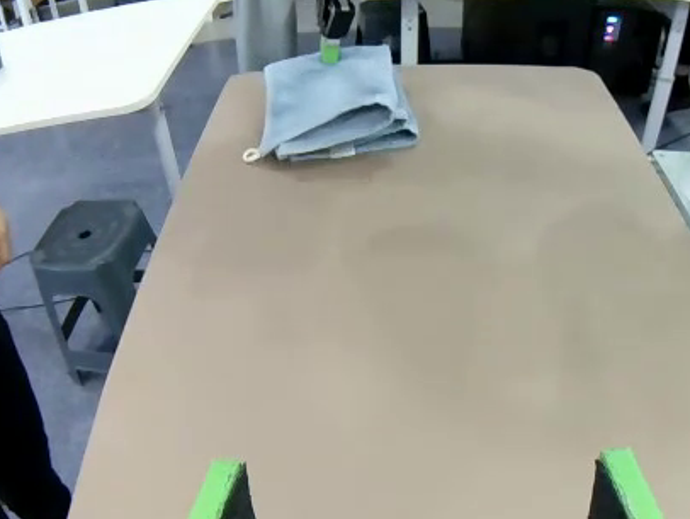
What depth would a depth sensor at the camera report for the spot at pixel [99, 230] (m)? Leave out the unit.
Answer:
1.462
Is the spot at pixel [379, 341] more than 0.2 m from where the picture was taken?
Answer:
yes
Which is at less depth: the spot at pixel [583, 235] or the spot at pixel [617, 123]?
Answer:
spot at pixel [583, 235]
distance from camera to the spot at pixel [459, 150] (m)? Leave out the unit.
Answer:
0.764
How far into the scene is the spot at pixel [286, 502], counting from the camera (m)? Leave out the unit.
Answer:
0.433
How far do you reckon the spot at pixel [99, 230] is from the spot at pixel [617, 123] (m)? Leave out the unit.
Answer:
1.201
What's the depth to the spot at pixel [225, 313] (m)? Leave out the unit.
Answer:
0.582
